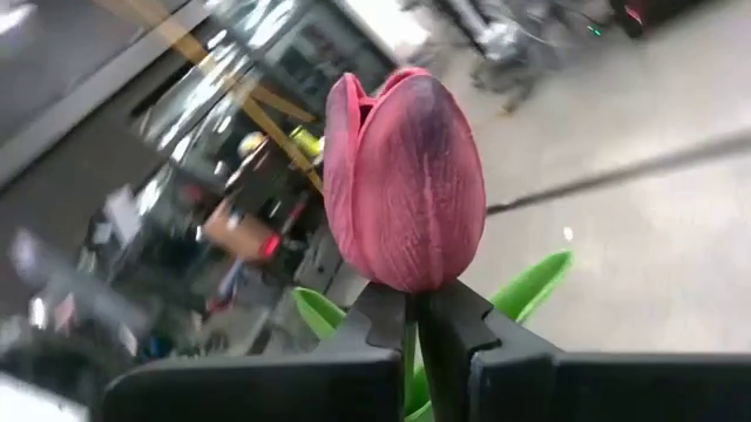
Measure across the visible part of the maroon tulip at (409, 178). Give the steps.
Actual size ≈ 3.8 cm
Endpoints: (322, 187), (481, 172)
Size in the image = √((481 − 322)² + (187 − 172)²) = 160 px
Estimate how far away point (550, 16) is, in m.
2.742
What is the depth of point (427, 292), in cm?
8.4
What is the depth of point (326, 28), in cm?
459.6
